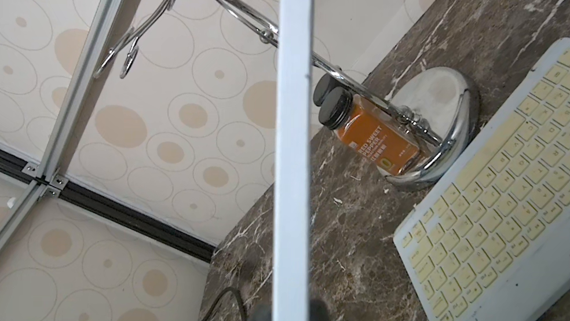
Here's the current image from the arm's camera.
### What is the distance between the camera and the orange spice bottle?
About 397 millimeters.

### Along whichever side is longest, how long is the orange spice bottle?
About 117 millimeters.

